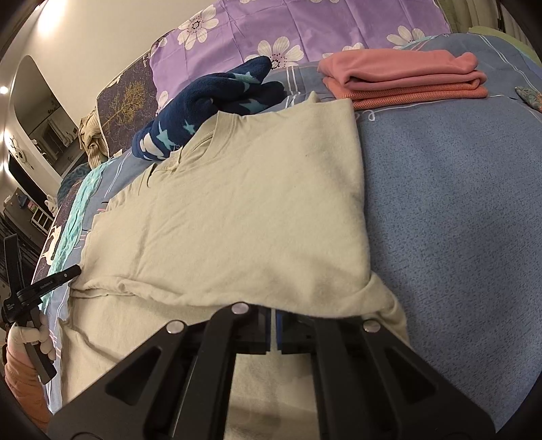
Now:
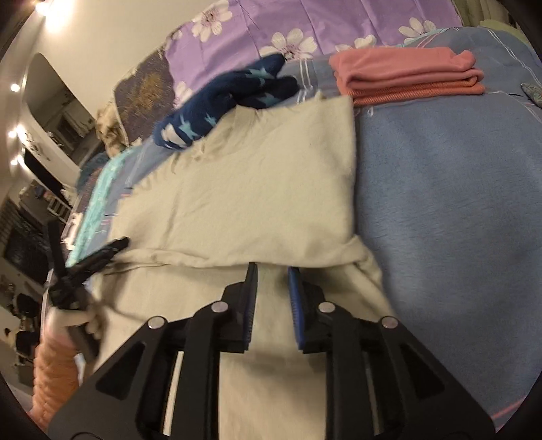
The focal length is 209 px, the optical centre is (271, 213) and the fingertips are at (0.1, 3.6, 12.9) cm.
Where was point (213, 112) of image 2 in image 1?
[192, 119]
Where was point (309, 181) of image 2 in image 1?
[308, 200]
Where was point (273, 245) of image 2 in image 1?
[265, 281]
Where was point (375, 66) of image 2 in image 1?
[372, 67]
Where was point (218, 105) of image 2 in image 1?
[197, 110]
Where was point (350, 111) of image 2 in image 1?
[350, 114]
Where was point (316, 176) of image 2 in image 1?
[316, 193]
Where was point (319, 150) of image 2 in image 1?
[318, 161]
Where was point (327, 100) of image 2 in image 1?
[322, 103]
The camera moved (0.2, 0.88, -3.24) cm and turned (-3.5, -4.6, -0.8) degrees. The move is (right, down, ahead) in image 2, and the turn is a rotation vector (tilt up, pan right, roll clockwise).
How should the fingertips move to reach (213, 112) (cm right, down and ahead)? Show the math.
In image 1: (192, 119)
Lens distortion: too large to triangulate
Depth ≈ 28.3 cm
Right of the camera ≈ -9.0 cm
Down from the camera ≈ -15.5 cm
From the fingertips = (right, down, depth) - fingertips = (-9.0, -15.5, 28.3) - (0.1, 3.6, 12.9) = (-9.1, -19.1, 15.4) cm
Would closing now pinch that exact spot? no
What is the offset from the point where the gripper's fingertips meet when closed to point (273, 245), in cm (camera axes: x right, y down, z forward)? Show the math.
In image 1: (265, 281)
Lens distortion: too large to triangulate
Depth ≈ 13.4 cm
Right of the camera = (x - centre x) · depth / focal length = (273 - 271) · 13.4 / 209 = 0.1 cm
Down from the camera = (y - centre y) · depth / focal length = (245 - 213) · 13.4 / 209 = 2.1 cm
From the fingertips = (right, down, depth) - fingertips = (0.1, 2.1, 13.4) - (0.1, 3.6, 12.9) = (0.0, -1.5, 0.5) cm
Would closing now pinch that exact spot? maybe
